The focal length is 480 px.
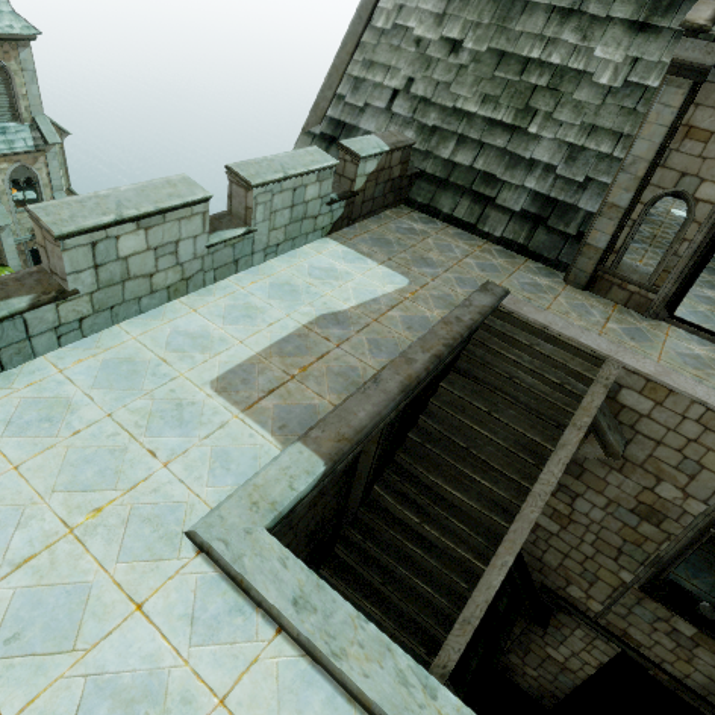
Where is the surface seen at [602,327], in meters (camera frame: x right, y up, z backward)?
(4.75, 0.61, -9.55)

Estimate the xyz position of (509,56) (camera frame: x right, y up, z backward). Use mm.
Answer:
(3794, 7538, -11765)

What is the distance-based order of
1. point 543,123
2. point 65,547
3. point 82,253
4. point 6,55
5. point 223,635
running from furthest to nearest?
point 6,55 > point 543,123 > point 82,253 > point 65,547 > point 223,635

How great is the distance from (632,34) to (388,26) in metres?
6.17

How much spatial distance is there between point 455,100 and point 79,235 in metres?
10.2

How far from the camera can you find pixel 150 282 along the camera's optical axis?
7.21 metres

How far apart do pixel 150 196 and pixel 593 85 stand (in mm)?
10263

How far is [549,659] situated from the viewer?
13379 millimetres

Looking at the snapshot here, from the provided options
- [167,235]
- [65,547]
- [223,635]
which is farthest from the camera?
[167,235]

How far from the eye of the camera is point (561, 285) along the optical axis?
1067cm

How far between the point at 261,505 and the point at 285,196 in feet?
18.9

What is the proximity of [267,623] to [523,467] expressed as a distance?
568 cm

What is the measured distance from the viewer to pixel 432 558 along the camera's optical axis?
8352mm

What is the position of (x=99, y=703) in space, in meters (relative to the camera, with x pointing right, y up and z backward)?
(-1.97, -2.61, -3.80)

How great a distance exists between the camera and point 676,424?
28.4 feet

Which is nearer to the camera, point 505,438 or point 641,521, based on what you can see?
point 505,438

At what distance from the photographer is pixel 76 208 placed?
6044mm

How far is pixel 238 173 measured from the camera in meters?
7.93

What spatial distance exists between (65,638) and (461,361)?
24.5ft

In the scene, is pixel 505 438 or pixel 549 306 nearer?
pixel 505 438

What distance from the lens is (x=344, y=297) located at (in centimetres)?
875

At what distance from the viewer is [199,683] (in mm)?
4019
